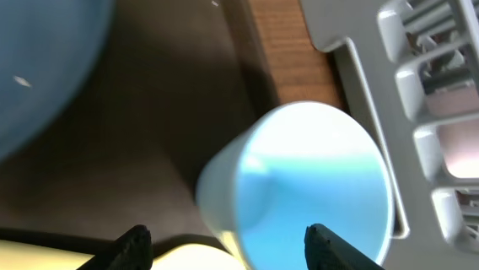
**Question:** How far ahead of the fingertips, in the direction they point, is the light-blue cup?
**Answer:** 5.8 cm.

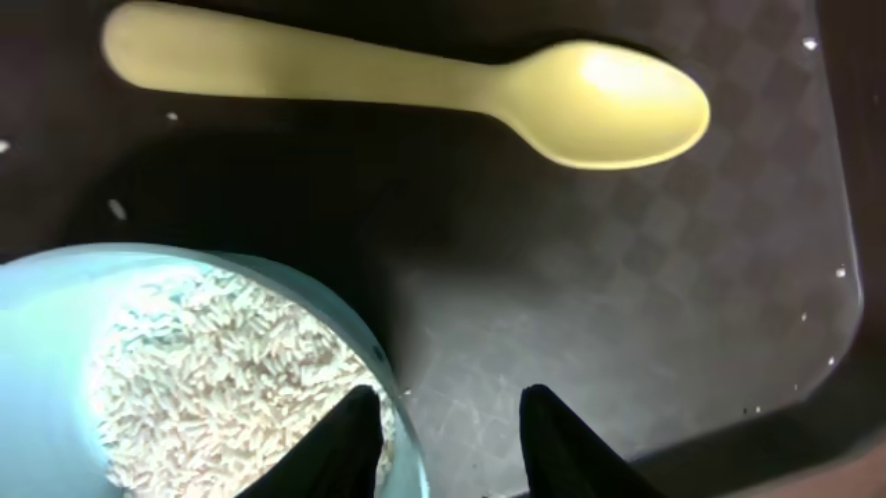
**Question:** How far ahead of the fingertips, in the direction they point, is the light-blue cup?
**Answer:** 1.6 cm.

